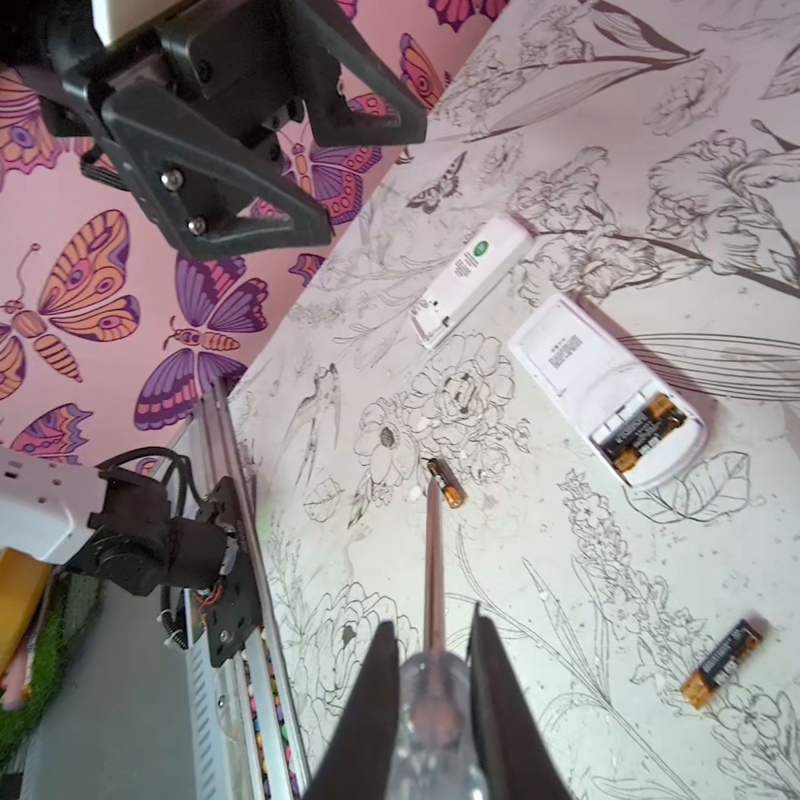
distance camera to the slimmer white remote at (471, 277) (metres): 0.40
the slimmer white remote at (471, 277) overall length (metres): 0.13
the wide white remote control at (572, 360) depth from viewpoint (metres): 0.30
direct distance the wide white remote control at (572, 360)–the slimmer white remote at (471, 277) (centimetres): 14
